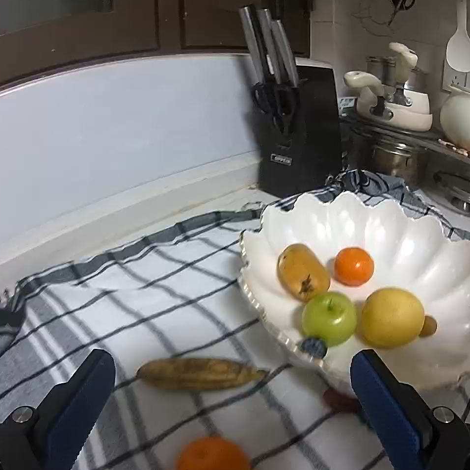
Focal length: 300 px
> Before I do anything, I need to know how wide the browned banana is. (Unit: cm) Digits only.
2.7
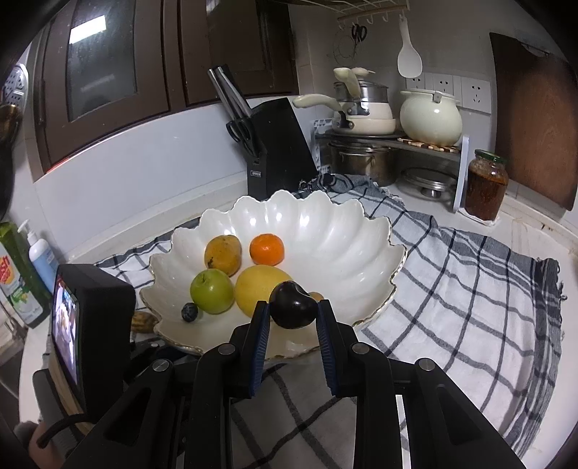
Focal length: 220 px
> Before I do anything, I need to know how wide the dark plum is. (Unit: cm) Digits only.
2.8
